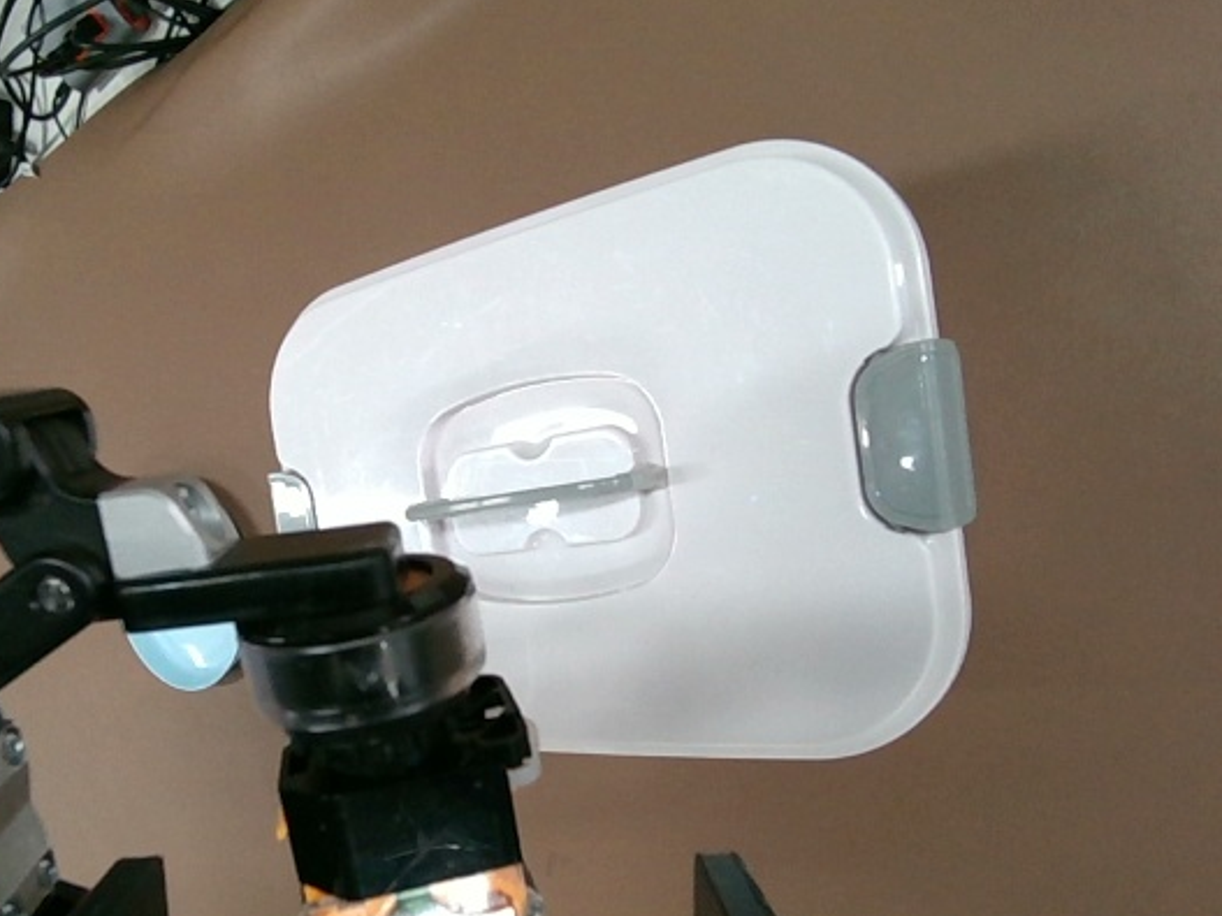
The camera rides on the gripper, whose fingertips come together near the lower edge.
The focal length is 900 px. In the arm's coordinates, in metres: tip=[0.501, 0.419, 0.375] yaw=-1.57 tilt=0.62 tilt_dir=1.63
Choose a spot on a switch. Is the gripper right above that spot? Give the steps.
Switch: pixel (397, 787)
Going straight down, the gripper lands at: (502, 825)
Error right in the picture: about -0.017 m
Error up in the picture: about 0.009 m
Picture right, in the arm's axes = (cos(yaw), sin(yaw)) = (cos(-1.57), sin(-1.57)) = (0.001, -1.000)
Picture up, in the arm's axes = (-sin(yaw), cos(yaw)) = (1.000, 0.001)
Move = error right * picture right + error up * picture up = -0.017 * (0.001, -1.000) + 0.009 * (1.000, 0.001) = (0.009, 0.017) m
Goal = tip + move = (0.501, 0.419) + (0.009, 0.017) = (0.510, 0.436) m
Length of the move = sqrt(0.009^2 + 0.017^2) = 0.019 m
Lined up (within 0.02 m)? 0.019 < 0.02, so yes
